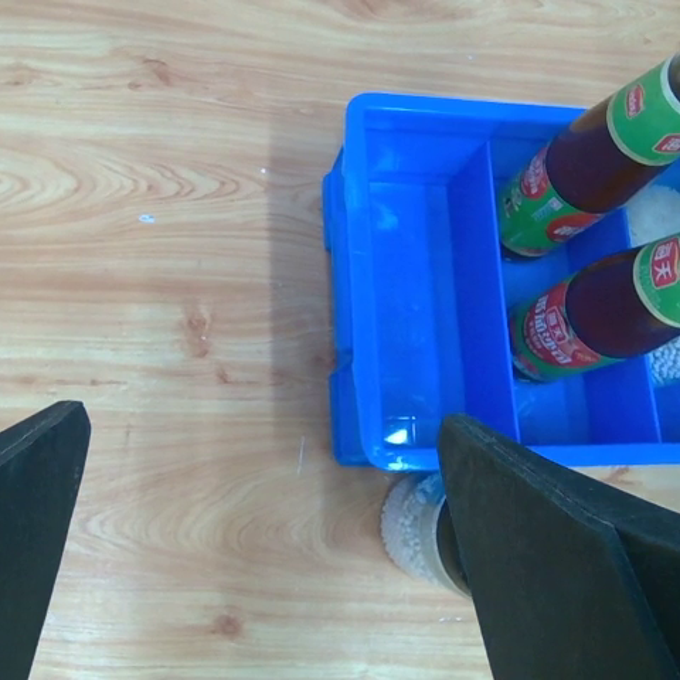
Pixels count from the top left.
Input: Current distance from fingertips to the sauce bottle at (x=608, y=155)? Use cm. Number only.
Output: 24
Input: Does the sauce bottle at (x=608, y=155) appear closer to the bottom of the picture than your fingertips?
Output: no
